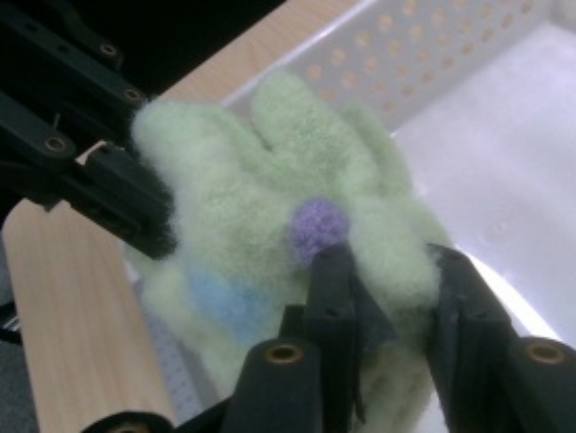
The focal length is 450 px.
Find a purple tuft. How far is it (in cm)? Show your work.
Position in the image: (319, 223)
Endpoints: (292, 243), (342, 210)
Span in the image = √((342 − 292)² + (243 − 210)²) = 60 px
Physical span ≈ 1.3 cm
Depth = focal length × physical span / span in the image = 450 × 1.3 / 60 = 9.8 cm
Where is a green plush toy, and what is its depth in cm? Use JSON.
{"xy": [288, 182], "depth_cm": 10.4}
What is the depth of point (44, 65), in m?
0.136
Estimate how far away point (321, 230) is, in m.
0.094
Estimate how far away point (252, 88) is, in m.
0.219
